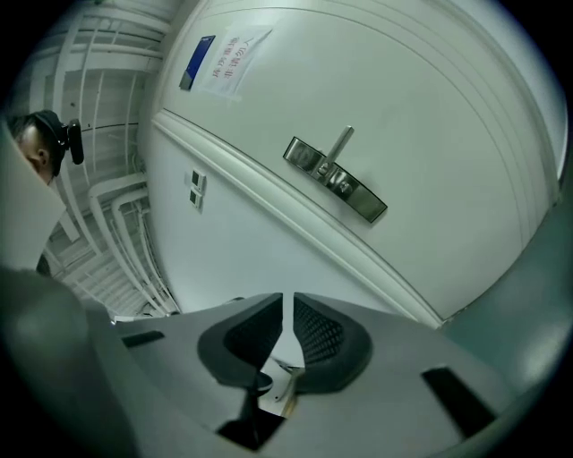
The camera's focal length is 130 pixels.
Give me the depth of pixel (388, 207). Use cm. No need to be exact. 34 cm
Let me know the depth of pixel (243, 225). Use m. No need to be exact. 0.54 m
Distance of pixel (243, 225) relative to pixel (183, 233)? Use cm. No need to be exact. 59 cm
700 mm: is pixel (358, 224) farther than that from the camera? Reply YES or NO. NO
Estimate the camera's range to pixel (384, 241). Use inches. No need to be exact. 15 in
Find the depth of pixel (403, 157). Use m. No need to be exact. 0.27 m
